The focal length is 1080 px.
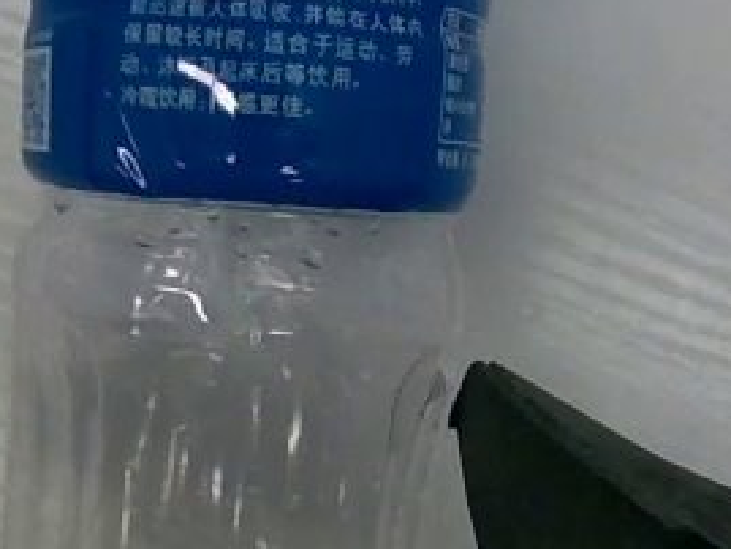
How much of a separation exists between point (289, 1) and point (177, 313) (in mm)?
68

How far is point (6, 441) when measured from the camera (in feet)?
0.64

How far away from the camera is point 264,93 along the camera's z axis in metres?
0.14

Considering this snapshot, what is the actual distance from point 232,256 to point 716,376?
3.36 inches

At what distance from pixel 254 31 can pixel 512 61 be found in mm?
68

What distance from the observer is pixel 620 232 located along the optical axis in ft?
0.64

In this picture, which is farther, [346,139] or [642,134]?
[642,134]

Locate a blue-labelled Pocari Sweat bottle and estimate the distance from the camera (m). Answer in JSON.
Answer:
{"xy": [243, 300], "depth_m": 0.184}

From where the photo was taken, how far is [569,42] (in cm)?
19.1

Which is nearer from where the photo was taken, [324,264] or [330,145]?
[330,145]

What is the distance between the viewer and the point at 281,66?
13.7 centimetres

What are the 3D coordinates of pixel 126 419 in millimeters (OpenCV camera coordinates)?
(-44, 26, 192)

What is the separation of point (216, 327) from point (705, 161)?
3.46 inches

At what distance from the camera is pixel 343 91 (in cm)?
14.0

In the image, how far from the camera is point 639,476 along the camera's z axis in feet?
0.35

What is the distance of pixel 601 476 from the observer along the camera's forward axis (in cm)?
10.6

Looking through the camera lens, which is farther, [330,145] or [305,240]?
[305,240]

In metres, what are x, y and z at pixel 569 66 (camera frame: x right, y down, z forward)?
(0.034, -0.036, 0.191)
